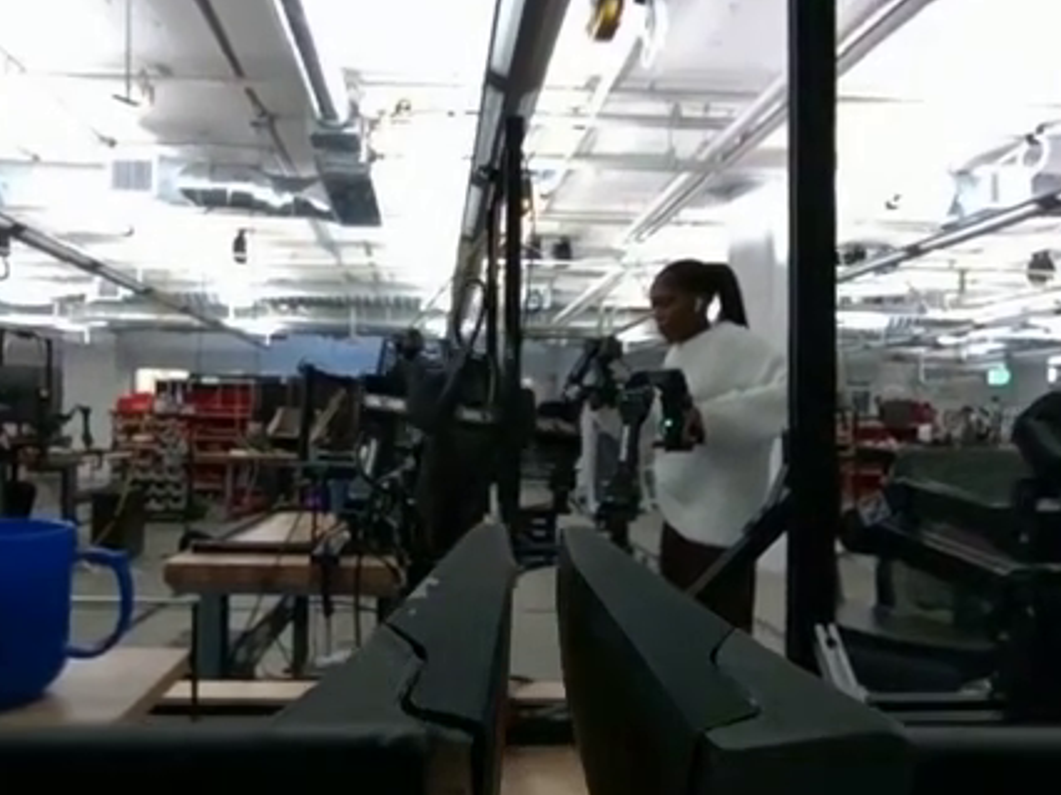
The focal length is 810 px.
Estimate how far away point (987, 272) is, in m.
5.169
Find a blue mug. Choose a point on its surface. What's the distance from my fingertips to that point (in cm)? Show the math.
Where the fingertips would meet: pixel (545, 566), depth ≈ 11.0 cm
Blue mug: pixel (13, 651), depth ≈ 42.0 cm
Forward = object depth - fingertip depth = 42.0 - 11.0 = 31.0 cm
Right of the fingertips ≈ -25.0 cm
Down from the fingertips ≈ 10.0 cm
Distance = √(forward² + right² + down²) = √(31.0² + (-25.0)² + 10.0²) = 41.1 cm
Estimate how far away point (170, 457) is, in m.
5.699
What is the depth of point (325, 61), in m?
3.711
